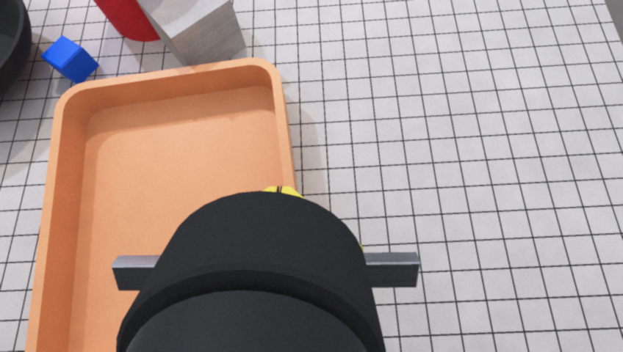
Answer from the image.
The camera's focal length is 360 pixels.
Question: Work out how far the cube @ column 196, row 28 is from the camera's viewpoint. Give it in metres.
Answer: 0.242

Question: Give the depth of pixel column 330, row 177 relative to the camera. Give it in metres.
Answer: 0.247

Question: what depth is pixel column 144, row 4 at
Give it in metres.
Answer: 0.245

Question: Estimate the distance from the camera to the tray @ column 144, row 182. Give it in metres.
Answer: 0.249

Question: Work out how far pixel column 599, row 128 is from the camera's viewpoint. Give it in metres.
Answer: 0.249

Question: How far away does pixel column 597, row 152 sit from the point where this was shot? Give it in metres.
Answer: 0.243

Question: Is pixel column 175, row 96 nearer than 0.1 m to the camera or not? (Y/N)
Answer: N

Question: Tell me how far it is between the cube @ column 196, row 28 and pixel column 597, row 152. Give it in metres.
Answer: 0.281

